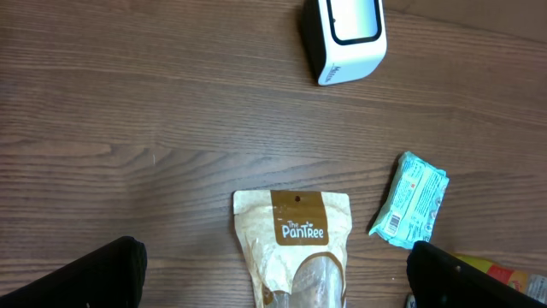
Query: How big is the depth gap between the point at 249,50 and the point at 271,266?
[A] 13.5cm
[B] 31.5cm
[C] 20.6cm
[D] 8.8cm
Result: [D]
Query: From the camera's point of view, is the point at 484,139 or the point at 258,171 farther away?
[A] the point at 484,139
[B] the point at 258,171
Result: [A]
Query: So how far away from us is the point at 360,113 in this picture?
[A] 23.7cm
[B] 14.0cm
[C] 39.9cm
[D] 8.3cm
Result: [C]
Query: Give me the range from the camera to the point at 174,65.
[A] 34.9cm
[B] 20.4cm
[C] 12.0cm
Result: [A]
Query: Say how far the point at 459,209 is from the point at 258,171.
[A] 19.8cm
[B] 47.8cm
[C] 30.8cm
Result: [C]
